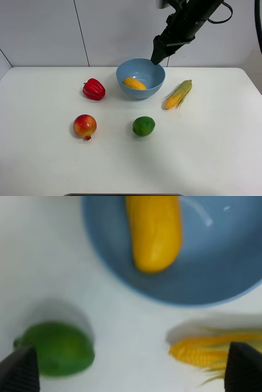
Q1. How far back from the lens is the mango at [153, 217] in millimeters? Roughly is fine. Return JSON.
A1. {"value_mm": 282}

Q2. How far does the mango at [153, 217] sit from pixel [51, 383] in millimeters? Roughly is fine. Return JSON.
A2. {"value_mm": 220}

Q3. Along the viewing direction, how far away is pixel [254, 223] in millimeters? Roughly is fine. Return JSON.
A3. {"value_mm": 312}

Q4. Can you tell me which is farther away, pixel [222, 290] or pixel [218, 307]? Return JSON.
A4. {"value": "pixel [218, 307]"}

Q5. So how far away from us is pixel [227, 346] in this picture in millimeters? Roughly is fine. Return JSON.
A5. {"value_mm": 314}

Q6. Which would the camera see as farther away: pixel [249, 281] or pixel [206, 214]? Return JSON.
A6. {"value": "pixel [206, 214]"}

Q7. How far does pixel [51, 383] lie from the point of view of this shot in millimeters? Roughly is fine. Return JSON.
A7. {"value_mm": 353}

